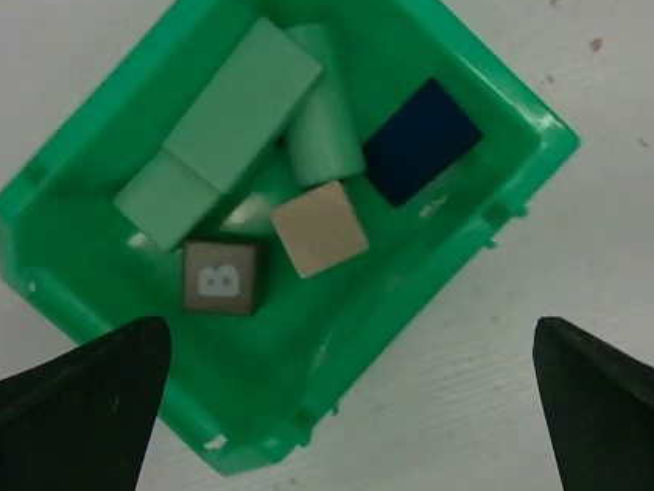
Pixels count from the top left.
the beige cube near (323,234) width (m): 0.03
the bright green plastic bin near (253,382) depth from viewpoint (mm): 259
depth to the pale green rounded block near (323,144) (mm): 225
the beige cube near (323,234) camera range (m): 0.23
